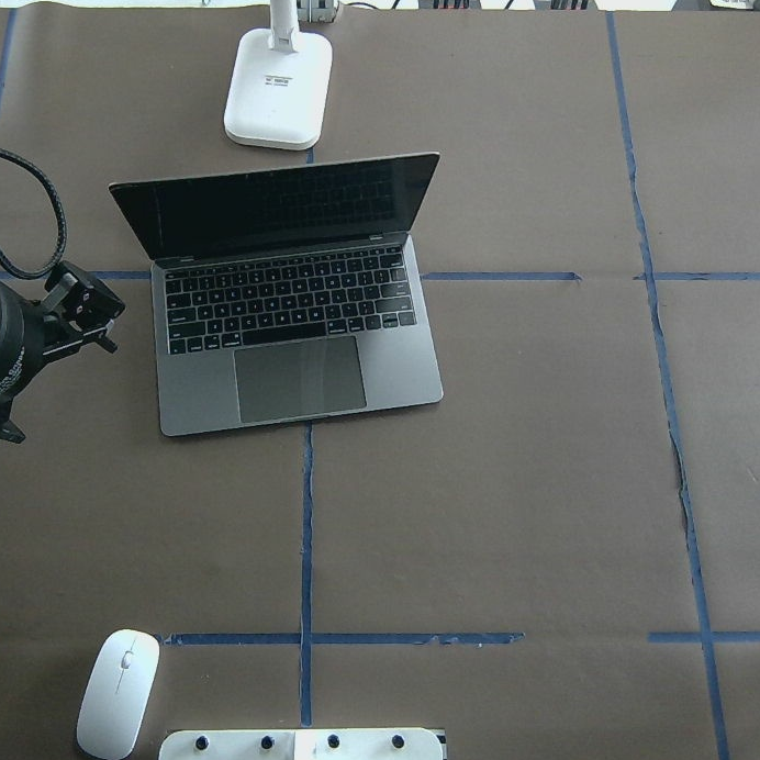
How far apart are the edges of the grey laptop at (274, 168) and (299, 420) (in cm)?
30.6
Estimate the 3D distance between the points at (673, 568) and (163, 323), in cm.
60.2
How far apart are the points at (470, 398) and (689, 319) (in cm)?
27.8
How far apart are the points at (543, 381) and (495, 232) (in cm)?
19.6
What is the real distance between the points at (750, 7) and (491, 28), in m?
0.366
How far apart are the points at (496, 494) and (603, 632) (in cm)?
16.7
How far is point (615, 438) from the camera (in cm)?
82.9
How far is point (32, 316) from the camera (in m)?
0.443
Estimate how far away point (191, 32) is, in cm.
102.5
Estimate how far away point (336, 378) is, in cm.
84.3
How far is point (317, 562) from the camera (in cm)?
78.4
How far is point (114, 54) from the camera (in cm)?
101.7
